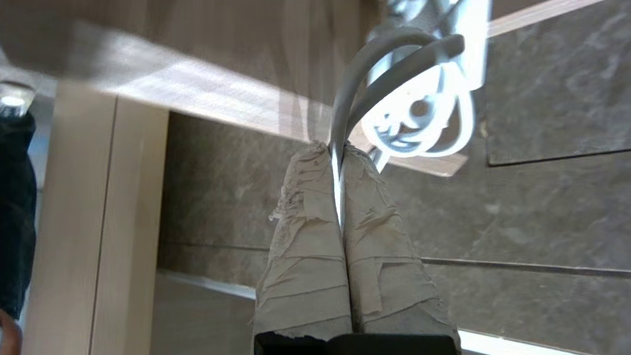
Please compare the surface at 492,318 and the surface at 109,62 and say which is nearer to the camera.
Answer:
The surface at 109,62.
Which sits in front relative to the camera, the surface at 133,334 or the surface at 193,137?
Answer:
The surface at 133,334.
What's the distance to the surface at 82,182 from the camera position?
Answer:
86.8 cm.
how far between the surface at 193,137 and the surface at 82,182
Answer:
32.4 cm.
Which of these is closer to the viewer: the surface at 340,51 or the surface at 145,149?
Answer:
The surface at 340,51.
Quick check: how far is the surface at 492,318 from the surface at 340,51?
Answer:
26.9 cm.
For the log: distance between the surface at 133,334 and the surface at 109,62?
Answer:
59.3 cm.
